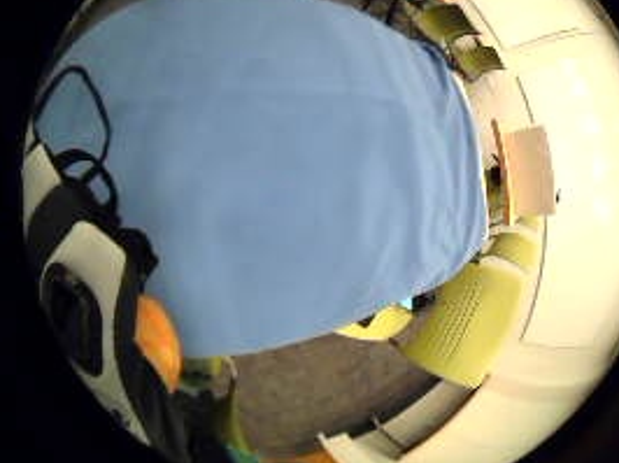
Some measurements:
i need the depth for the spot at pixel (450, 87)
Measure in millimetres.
227

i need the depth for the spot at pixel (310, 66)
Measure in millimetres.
149

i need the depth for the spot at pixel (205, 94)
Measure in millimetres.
124

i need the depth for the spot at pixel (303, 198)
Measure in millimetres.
165

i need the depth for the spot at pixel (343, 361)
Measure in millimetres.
1176

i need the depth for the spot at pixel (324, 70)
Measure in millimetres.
154

